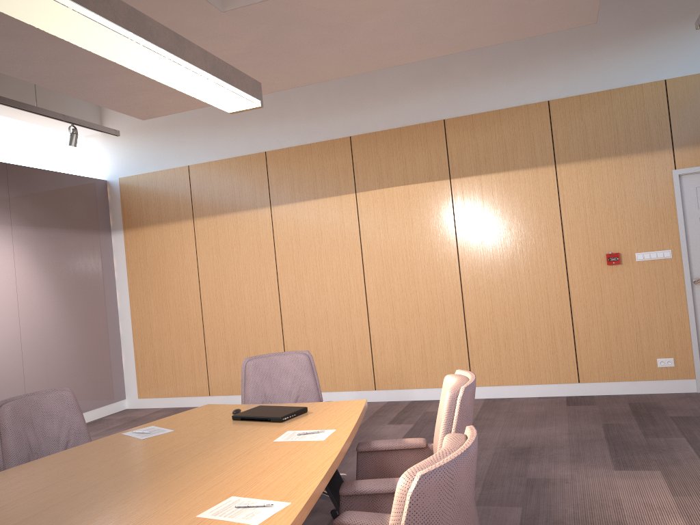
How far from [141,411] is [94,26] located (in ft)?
21.0

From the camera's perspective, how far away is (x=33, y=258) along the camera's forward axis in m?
6.82

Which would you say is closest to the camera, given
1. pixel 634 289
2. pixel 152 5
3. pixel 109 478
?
pixel 109 478

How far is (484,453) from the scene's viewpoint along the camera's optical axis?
4.58 meters

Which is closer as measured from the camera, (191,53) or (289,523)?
(289,523)

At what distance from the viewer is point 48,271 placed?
7003 mm

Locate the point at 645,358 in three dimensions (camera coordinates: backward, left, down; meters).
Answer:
(-5.96, -2.91, 0.94)

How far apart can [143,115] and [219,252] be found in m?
2.32

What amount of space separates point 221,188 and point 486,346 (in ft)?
12.1

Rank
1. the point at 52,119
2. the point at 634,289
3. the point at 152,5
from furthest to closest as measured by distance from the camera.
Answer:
the point at 52,119, the point at 634,289, the point at 152,5

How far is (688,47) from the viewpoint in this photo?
5833mm

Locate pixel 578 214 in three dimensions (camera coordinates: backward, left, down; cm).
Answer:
(-616, -232, -49)

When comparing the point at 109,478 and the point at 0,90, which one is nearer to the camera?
the point at 109,478

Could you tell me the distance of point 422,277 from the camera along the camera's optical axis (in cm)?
668

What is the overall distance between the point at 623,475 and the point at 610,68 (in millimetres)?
4063

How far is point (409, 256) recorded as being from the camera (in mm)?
6729

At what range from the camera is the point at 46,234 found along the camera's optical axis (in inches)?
276

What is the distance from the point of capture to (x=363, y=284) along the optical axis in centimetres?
691

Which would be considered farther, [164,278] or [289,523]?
[164,278]

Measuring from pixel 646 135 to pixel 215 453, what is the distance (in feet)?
17.4

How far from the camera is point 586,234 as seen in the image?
20.1 feet

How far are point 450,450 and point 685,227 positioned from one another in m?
5.33

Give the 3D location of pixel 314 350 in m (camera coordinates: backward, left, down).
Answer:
(-7.11, 0.42, 1.03)
